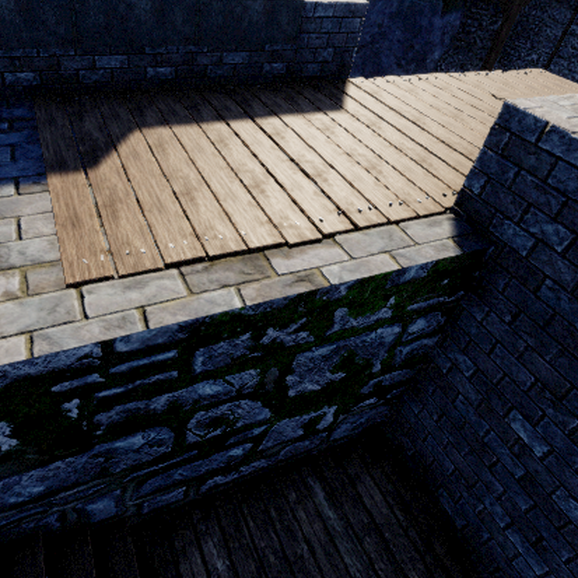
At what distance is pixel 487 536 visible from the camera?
4.75 m

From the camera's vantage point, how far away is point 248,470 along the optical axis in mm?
4795

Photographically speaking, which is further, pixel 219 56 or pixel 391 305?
pixel 219 56

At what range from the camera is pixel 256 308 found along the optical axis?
2.90m

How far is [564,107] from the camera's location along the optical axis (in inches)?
137

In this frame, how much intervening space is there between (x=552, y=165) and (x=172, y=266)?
269cm

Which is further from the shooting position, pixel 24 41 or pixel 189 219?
pixel 24 41

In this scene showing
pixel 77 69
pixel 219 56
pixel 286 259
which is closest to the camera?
pixel 286 259

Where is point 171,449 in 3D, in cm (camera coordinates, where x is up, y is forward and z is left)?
(-128, 371, 97)

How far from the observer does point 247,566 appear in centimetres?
447

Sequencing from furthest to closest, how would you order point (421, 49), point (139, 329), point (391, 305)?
point (421, 49)
point (391, 305)
point (139, 329)

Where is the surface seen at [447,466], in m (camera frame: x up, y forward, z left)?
(-1.72, 4.99, -1.52)

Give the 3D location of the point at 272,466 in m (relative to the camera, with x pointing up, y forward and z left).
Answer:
(-1.84, 5.02, 0.22)

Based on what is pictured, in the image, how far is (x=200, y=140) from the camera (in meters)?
4.21

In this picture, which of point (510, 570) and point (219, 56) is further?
point (219, 56)

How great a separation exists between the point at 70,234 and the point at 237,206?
1.29m

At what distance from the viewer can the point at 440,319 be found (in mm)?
4345

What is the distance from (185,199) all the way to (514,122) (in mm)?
2516

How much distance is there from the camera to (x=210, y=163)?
12.9 feet

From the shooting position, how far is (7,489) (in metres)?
3.02

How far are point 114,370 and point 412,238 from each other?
8.13ft

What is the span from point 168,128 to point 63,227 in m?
1.83

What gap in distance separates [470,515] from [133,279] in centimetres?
403
